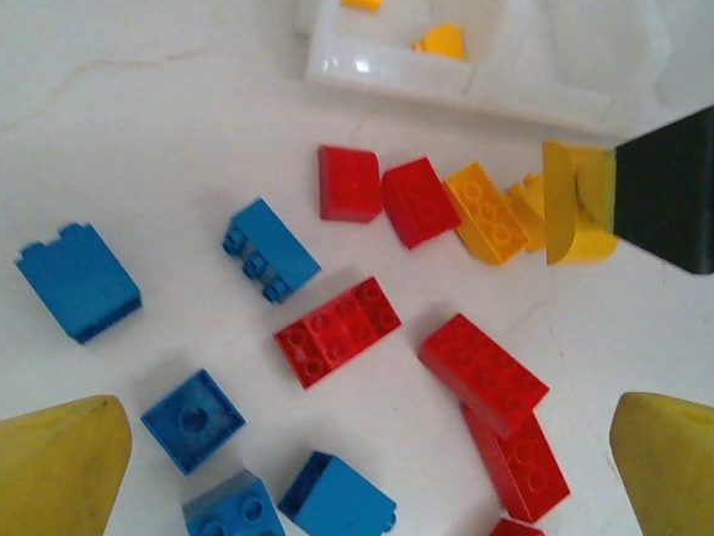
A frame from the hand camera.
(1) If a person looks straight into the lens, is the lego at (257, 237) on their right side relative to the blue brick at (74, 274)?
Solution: no
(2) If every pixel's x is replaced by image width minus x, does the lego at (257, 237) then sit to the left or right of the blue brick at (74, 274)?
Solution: left
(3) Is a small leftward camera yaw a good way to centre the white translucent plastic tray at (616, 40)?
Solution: no
